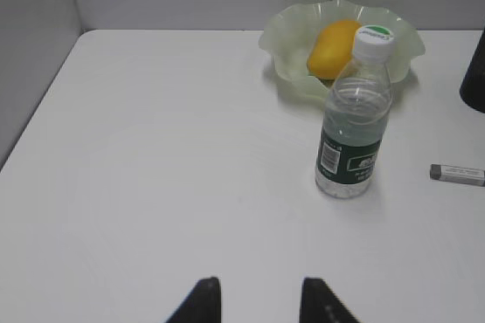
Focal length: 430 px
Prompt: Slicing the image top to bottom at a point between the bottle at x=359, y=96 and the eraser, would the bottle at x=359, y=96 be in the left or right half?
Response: Left.

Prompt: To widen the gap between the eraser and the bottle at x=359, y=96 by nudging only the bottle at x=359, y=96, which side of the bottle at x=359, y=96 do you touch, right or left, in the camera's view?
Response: Right.

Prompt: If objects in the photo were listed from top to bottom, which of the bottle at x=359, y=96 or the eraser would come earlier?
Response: The bottle.

